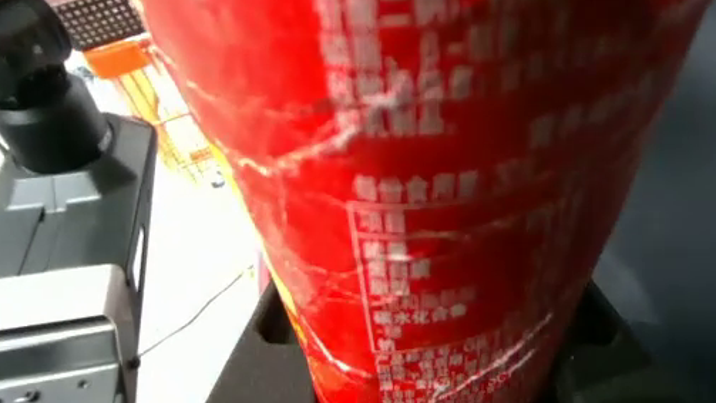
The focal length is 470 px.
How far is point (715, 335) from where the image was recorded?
17.2 cm

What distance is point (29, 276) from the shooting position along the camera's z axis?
1.256 ft

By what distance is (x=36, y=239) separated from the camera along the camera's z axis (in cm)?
40.8

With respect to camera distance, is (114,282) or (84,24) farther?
(84,24)

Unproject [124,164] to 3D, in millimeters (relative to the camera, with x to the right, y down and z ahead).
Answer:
(-225, -35, 467)

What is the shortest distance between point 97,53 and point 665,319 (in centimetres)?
71.6

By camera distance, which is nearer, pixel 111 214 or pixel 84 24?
pixel 111 214

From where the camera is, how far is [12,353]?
0.347 meters

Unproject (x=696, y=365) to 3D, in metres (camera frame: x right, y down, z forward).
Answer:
(0.130, 0.063, 0.167)

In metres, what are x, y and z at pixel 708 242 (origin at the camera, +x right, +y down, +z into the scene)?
(0.157, 0.018, 0.197)

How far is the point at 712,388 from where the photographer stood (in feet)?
0.526

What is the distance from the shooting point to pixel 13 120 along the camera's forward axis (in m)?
0.412

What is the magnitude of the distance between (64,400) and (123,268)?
10.4cm

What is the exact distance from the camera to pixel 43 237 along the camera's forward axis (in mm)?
410

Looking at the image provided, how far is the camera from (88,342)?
351 millimetres

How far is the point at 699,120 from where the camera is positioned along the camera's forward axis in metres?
0.243

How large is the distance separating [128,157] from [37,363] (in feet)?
0.671

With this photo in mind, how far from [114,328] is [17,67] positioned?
215mm

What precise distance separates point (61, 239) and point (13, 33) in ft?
0.537
